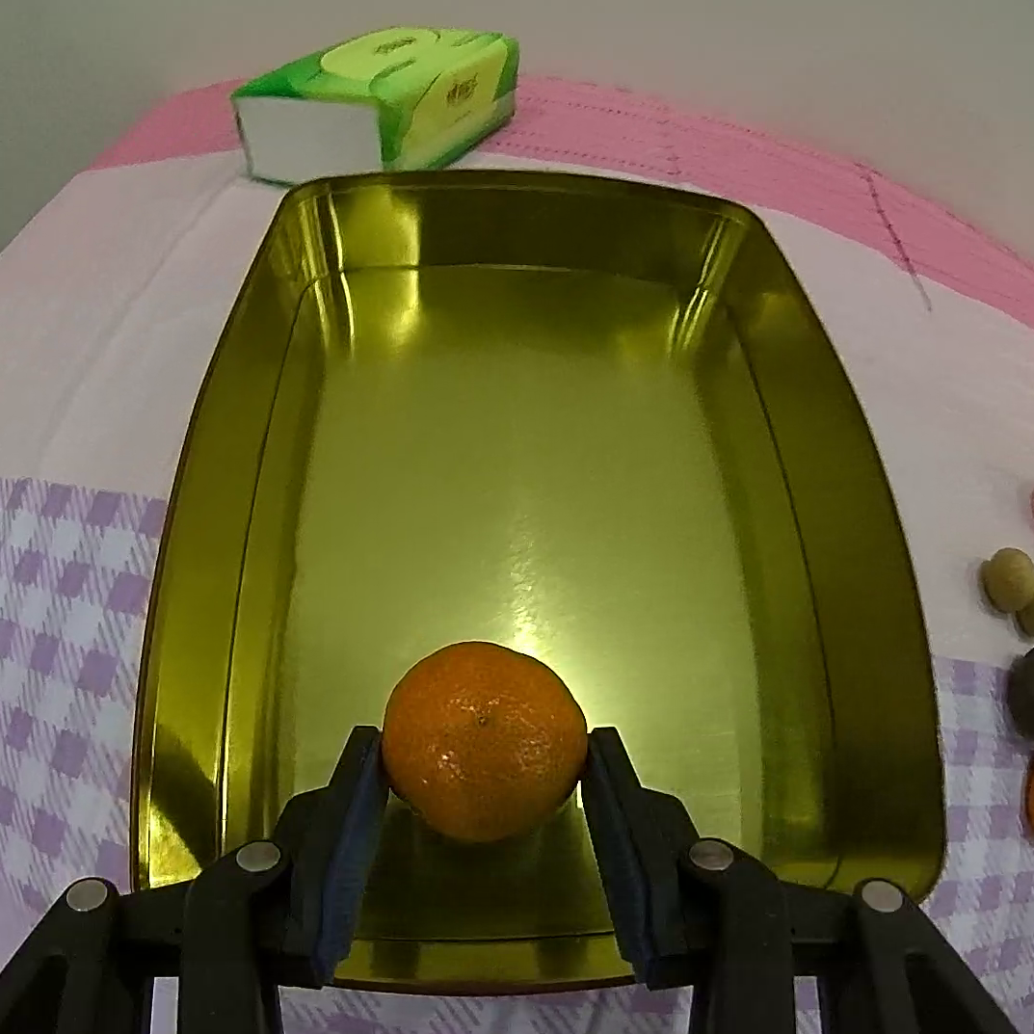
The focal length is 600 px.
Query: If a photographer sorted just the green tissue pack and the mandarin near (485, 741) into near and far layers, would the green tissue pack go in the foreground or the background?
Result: the background
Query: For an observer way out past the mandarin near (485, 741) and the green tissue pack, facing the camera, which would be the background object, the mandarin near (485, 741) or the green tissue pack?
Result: the mandarin
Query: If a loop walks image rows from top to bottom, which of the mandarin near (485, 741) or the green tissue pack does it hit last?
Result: the mandarin
